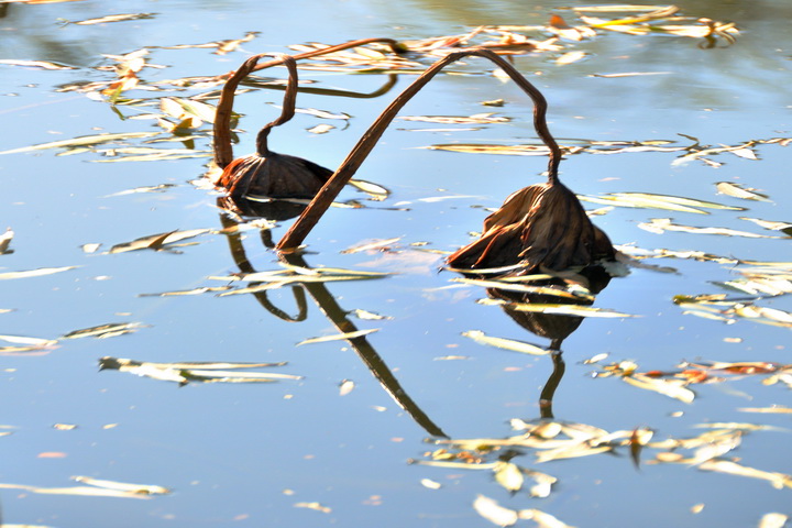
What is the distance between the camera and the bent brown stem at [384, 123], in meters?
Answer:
0.954 meters.
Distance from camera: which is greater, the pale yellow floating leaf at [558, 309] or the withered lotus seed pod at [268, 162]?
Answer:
The withered lotus seed pod.
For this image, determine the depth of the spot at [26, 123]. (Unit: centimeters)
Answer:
128.8 centimeters.
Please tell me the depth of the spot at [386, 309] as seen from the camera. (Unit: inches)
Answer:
35.8 inches.
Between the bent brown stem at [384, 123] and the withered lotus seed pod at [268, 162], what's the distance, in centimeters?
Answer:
16.3 centimeters.
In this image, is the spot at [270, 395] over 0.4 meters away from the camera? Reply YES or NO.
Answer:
YES.
